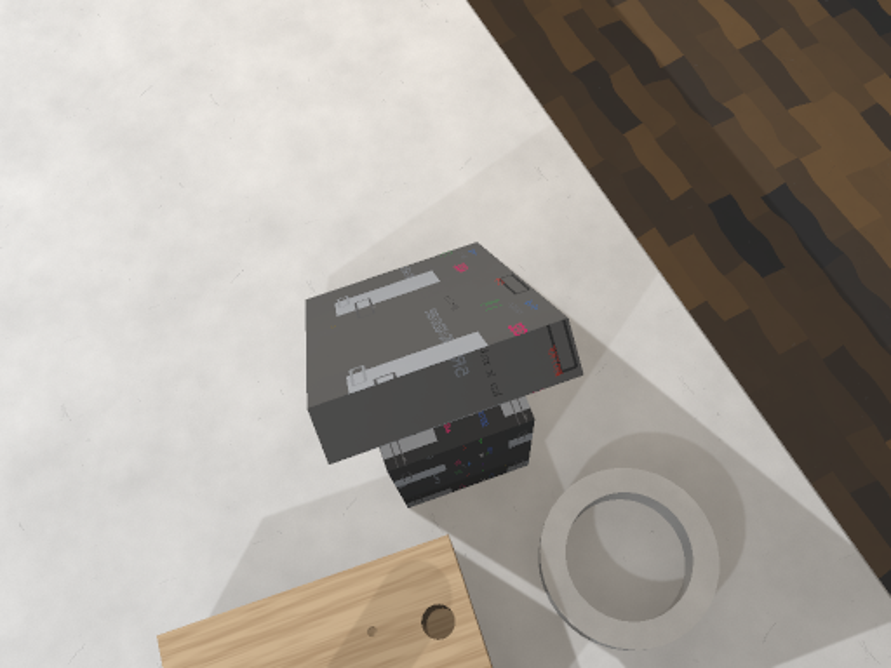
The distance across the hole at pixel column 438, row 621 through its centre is 2 centimetres.
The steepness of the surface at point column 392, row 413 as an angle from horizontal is 39 deg.
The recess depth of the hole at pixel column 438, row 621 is 4 centimetres.
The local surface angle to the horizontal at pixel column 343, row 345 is 51 deg.
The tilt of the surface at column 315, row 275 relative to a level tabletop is 0 deg.
